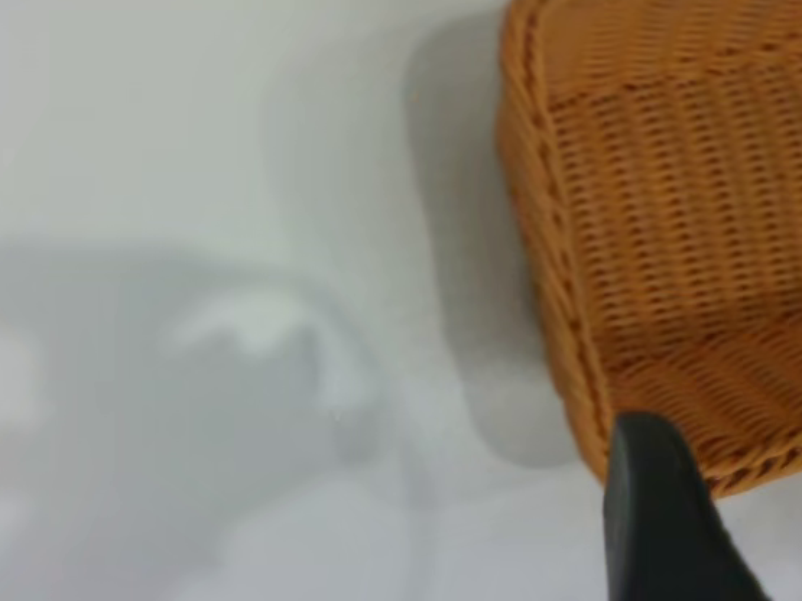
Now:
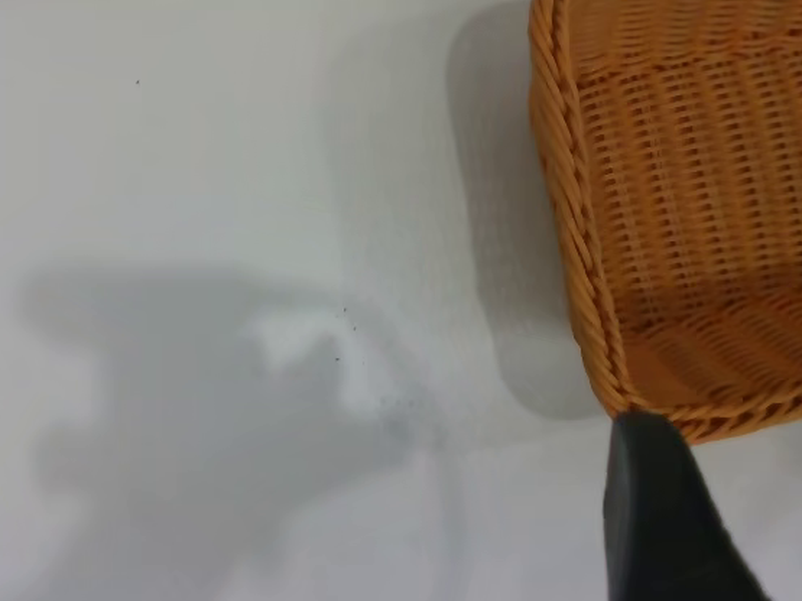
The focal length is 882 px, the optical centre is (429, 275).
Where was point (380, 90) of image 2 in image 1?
[332, 117]
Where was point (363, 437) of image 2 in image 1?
[323, 502]
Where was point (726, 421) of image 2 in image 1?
[721, 480]
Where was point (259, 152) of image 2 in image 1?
[198, 190]
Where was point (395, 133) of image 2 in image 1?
[349, 165]
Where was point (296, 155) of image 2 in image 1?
[241, 192]
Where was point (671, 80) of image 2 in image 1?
[643, 100]
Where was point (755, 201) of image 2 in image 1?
[732, 228]
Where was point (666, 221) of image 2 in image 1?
[643, 253]
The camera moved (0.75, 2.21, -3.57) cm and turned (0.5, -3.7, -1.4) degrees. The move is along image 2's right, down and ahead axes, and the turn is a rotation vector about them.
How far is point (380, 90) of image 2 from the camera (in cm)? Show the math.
Same point in image 1: (332, 117)
Lens distortion: small
Without the rotation = (332, 117) rotated by (-0.5, 3.7, 1.4) degrees = (393, 124)
Disparity in y = 124 - 90 = 34 px
Pixels from centre = 124 - 275 = -151 px
Depth = (focal length * move down - pixels from centre * move ahead) / disparity = (882 * 2.21 - (-151) * (-3.57)) / 34 = (1949.22 - 539.07) / 34 = 1410.15 / 34 = 41.5 cm
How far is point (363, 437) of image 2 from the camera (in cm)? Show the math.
Same point in image 1: (323, 502)
Lens distortion: small
Without the rotation = (323, 502) rotated by (-0.5, 3.7, 1.4) degrees = (375, 507)
Disparity in y = 507 - 437 = 70 px
Pixels from centre = 507 - 275 = 232 px
Depth = (focal length * move down - pixels from centre * move ahead) / disparity = (882 * 2.21 - 232 * (-3.57)) / 70 = (1949.22 - (-828.24)) / 70 = 2777.46 / 70 = 39.7 cm
